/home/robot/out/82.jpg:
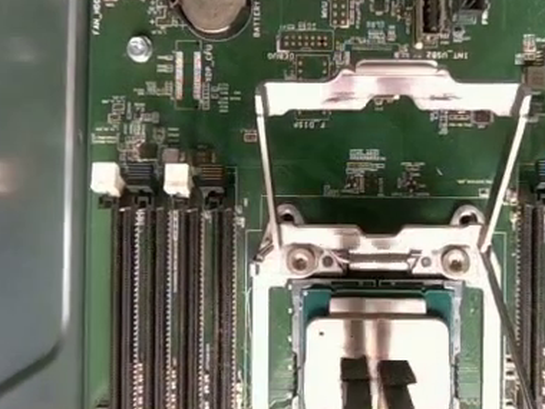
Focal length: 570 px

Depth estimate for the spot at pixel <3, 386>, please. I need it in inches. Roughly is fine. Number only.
6
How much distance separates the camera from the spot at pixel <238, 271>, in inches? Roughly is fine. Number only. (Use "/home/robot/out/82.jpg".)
7
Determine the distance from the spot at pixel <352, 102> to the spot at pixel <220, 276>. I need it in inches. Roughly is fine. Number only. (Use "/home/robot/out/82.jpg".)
3
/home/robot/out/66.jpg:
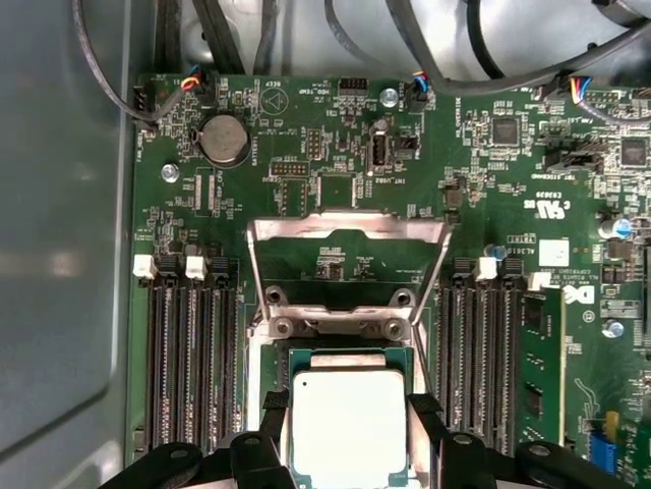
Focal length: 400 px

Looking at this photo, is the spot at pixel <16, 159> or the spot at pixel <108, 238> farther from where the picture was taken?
spot at pixel <108, 238>
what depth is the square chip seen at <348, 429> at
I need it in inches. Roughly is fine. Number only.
6
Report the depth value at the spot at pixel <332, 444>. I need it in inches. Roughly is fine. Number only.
6
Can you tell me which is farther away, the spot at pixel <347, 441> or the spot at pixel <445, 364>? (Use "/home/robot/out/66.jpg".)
spot at pixel <445, 364>
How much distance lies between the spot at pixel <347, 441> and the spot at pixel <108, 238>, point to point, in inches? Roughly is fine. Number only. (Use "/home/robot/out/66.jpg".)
5
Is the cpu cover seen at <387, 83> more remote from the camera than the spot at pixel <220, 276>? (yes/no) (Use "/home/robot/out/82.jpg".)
no
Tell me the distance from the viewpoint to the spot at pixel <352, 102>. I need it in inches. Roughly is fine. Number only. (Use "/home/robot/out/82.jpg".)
5
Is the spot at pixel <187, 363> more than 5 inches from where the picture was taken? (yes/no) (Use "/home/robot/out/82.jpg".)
yes
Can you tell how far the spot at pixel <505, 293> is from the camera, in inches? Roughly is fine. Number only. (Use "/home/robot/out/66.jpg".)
7
